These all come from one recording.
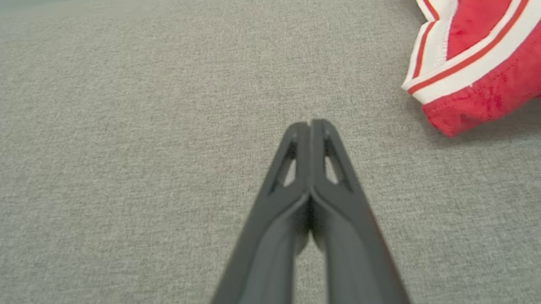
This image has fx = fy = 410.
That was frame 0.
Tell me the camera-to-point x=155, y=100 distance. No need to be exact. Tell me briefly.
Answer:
Roughly 26 cm.
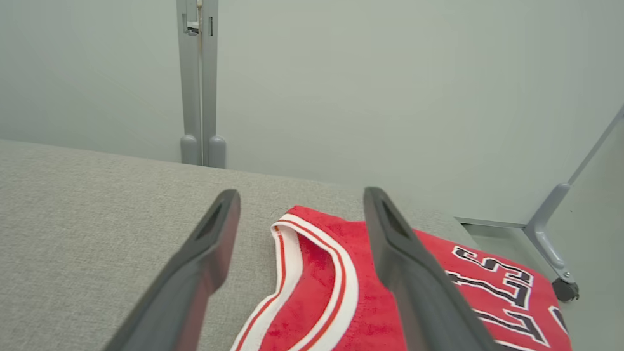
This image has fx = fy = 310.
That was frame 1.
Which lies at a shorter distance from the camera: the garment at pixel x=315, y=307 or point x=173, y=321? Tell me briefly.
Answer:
Going with point x=173, y=321.
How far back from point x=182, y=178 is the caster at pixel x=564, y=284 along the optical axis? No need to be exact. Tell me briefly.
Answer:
53 cm more distance.
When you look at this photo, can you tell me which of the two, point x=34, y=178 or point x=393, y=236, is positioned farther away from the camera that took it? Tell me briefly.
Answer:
Point x=34, y=178, I'd say.
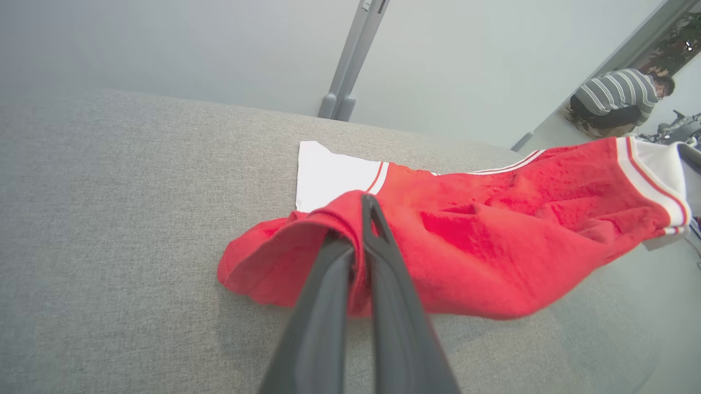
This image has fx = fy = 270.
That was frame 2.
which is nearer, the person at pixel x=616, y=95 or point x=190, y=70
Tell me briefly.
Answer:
Pretty sure it's point x=190, y=70.
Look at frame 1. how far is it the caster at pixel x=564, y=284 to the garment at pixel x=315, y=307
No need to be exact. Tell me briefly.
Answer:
Somewhere around 101 cm.
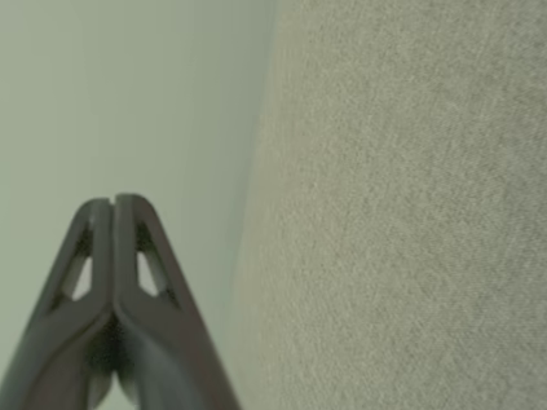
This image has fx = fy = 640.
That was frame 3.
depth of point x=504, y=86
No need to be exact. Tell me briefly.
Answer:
It's roughly 20 cm from the lens.
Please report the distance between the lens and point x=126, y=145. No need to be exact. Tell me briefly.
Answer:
Estimated at 74 cm.
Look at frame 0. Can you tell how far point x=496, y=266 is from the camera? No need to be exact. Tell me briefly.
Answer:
Approximately 16 cm.
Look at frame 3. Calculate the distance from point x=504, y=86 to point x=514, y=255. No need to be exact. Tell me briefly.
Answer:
Estimated: 5 cm.
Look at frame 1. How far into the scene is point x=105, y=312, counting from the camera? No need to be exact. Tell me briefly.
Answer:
It's about 22 cm away.
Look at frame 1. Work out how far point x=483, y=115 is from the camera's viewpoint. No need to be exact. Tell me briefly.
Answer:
That's 75 cm.
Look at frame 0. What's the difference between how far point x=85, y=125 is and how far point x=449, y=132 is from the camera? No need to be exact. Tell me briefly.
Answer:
6 cm farther.
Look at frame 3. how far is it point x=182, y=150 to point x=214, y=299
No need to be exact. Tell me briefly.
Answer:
The distance is about 25 cm.
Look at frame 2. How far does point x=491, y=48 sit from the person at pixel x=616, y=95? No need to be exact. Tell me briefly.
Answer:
167 cm or so.
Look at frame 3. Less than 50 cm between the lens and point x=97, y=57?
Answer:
no
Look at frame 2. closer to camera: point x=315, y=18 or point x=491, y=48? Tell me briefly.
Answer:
The closer one is point x=315, y=18.
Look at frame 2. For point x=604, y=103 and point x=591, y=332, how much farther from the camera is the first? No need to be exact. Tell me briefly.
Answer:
Around 137 cm, I think.
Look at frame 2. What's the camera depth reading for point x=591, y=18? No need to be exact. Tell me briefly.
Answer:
Its depth is about 69 cm.
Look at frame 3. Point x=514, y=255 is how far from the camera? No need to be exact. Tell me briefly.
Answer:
Depth: 20 cm.
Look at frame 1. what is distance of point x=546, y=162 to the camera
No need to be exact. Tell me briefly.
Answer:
Approximately 85 cm.
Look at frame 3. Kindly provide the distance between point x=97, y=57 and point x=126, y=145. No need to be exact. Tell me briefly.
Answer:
I get 12 cm.
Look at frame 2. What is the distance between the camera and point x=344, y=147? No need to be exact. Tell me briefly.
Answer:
Point x=344, y=147 sits about 36 cm away.
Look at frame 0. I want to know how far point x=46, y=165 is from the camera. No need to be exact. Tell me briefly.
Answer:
Around 24 cm.
